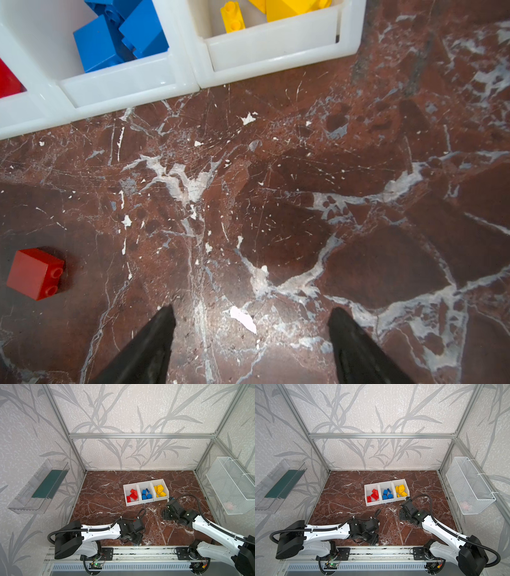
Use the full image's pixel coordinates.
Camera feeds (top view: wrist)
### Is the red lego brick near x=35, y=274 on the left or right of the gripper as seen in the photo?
left

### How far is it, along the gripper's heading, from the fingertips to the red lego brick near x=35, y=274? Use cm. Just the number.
8.3

